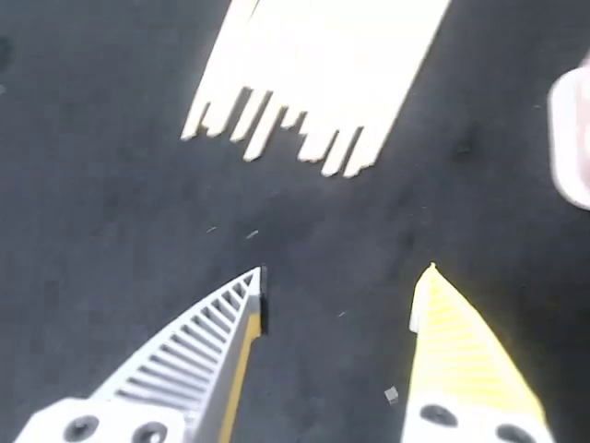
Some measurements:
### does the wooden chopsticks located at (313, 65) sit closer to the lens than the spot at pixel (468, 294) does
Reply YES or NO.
NO.

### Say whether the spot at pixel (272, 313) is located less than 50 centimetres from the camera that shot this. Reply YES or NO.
YES.

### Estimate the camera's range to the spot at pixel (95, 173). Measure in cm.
About 24.4 centimetres.

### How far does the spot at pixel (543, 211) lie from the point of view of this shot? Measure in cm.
It's about 19.3 centimetres away.

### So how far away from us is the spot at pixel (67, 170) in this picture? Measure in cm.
I'd say 24.9 centimetres.

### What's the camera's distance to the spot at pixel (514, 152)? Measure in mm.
Its depth is about 201 millimetres.

